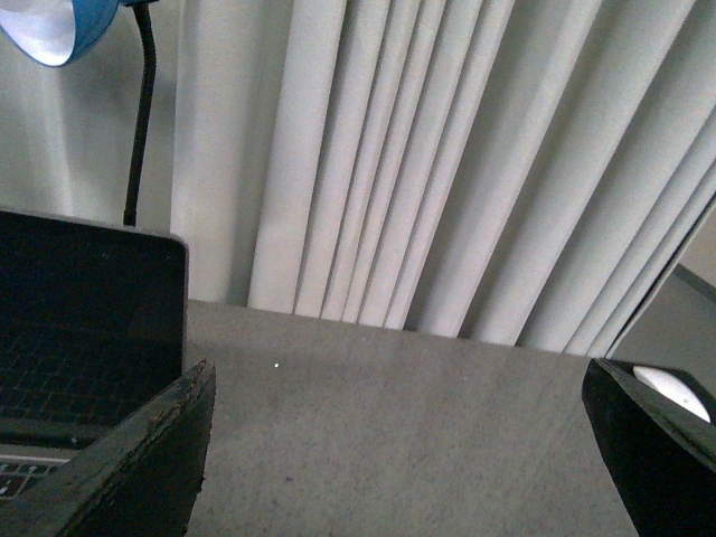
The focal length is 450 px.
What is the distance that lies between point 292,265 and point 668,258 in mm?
481

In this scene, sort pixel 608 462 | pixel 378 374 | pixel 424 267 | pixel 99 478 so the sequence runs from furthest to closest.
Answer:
1. pixel 424 267
2. pixel 378 374
3. pixel 608 462
4. pixel 99 478

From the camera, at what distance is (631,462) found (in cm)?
8.5

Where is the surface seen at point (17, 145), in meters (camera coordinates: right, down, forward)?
(-0.385, -0.144, 0.497)

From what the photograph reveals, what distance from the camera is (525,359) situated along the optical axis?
24.69 inches

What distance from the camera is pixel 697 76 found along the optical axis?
0.446 m

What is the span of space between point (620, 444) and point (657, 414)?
1.3 centimetres

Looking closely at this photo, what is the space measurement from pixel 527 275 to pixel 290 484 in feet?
1.288

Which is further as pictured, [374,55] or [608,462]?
[374,55]

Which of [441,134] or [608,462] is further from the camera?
[441,134]

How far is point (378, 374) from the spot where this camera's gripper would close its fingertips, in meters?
0.439

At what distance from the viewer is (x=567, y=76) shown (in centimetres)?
45.6

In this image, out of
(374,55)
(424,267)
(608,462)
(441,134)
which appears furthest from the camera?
(424,267)

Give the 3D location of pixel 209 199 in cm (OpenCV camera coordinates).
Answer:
(-16.9, -8.4, 50.5)

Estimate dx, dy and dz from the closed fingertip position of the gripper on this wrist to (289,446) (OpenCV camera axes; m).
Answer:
(-0.072, 0.137, 0.309)

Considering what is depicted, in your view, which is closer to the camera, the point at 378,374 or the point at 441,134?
the point at 441,134

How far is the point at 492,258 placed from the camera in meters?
0.617

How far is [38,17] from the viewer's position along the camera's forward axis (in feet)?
0.986

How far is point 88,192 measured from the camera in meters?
0.490

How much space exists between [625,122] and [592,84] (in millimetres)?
55

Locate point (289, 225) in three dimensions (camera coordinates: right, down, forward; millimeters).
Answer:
(-81, -57, 520)

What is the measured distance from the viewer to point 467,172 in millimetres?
544

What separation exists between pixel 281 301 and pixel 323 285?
0.061 meters

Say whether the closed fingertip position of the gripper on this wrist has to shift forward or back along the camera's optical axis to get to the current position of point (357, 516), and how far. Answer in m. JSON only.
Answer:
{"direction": "forward", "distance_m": 0.264}

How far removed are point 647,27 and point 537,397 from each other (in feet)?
1.377

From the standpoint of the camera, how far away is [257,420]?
1.404 ft

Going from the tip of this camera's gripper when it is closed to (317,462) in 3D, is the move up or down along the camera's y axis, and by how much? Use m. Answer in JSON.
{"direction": "down", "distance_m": 0.148}
